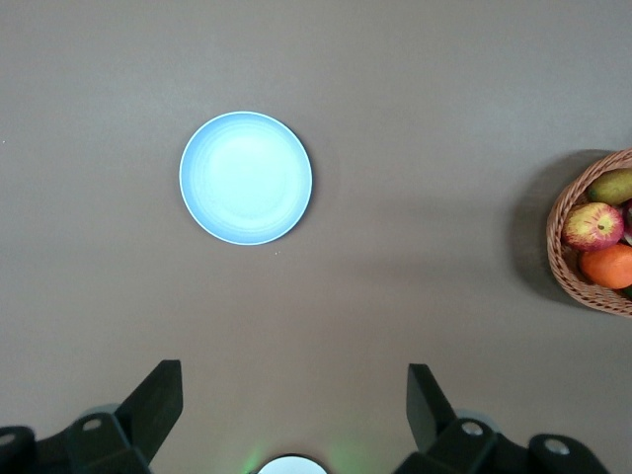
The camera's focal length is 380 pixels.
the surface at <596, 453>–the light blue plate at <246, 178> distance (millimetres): 796
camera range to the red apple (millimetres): 528
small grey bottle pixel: no small grey bottle in view
